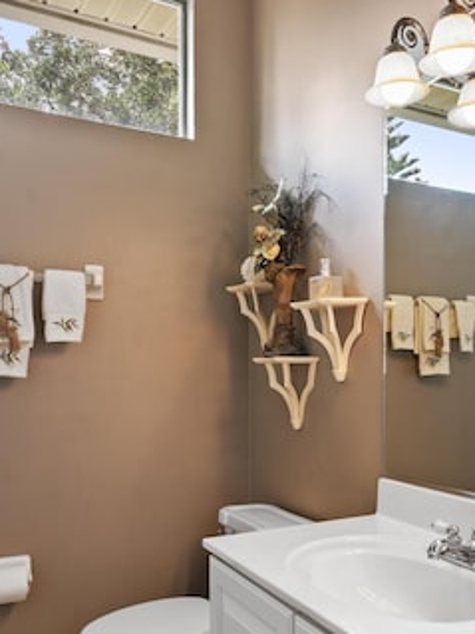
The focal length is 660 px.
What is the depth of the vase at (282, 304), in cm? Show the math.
Edge pixels: (285, 265), (285, 355)
Physical span ≈ 31.8 cm
Span in the image = 355 - 265 = 90 px
Distance = focal length · physical span / span in the image = 660 · 31.8 / 90 = 233.2 cm
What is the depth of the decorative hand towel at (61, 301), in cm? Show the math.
Edge pixels: (64, 269), (64, 343)
Physical span ≈ 25.4 cm
Span in the image = 343 - 269 = 74 px
Distance = focal length · physical span / span in the image = 660 · 25.4 / 74 = 226.5 cm
